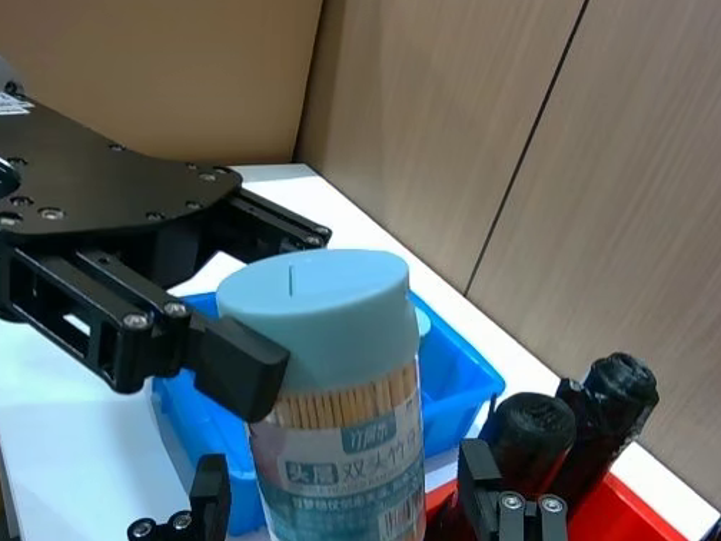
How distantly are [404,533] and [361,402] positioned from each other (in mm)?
53

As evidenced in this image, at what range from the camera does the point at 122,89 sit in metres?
0.70

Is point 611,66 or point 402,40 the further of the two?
point 402,40

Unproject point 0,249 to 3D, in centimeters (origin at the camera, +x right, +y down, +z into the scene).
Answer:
(-8.3, -0.5, 12.5)

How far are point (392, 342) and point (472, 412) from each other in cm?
34.1

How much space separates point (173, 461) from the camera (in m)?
0.39

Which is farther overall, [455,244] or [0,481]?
[0,481]

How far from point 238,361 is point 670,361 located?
496 mm

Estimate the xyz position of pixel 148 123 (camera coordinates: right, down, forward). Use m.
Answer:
(-0.286, -0.197, 0.747)

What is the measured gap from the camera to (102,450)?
385 mm

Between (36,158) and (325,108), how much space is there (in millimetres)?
725

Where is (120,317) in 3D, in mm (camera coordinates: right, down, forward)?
(-50, 10, 115)

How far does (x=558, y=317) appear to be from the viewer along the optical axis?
1.945 feet

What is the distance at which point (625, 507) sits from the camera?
0.38 meters

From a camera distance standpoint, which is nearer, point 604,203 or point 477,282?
point 604,203

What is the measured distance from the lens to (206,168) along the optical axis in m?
0.19

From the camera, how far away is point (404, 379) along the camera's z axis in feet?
0.45

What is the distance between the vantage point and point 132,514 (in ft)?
1.15

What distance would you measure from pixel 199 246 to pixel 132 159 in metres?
0.04

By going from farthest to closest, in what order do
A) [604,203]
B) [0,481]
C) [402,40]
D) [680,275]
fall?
1. [0,481]
2. [402,40]
3. [604,203]
4. [680,275]

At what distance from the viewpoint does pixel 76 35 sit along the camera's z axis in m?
0.64

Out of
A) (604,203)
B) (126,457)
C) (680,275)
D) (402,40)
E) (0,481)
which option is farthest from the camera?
(0,481)

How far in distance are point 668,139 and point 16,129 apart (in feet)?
1.60
